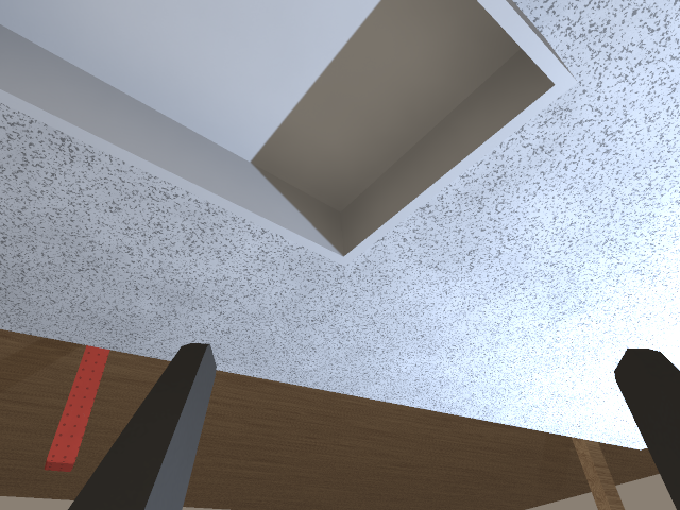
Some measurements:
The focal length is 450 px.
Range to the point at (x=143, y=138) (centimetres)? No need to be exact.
21cm
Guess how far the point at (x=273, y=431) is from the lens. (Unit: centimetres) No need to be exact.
263cm
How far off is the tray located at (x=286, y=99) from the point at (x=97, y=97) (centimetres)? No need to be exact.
8cm
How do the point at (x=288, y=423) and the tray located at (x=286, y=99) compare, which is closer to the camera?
the tray located at (x=286, y=99)
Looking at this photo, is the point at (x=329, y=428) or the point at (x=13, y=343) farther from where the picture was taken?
the point at (x=329, y=428)
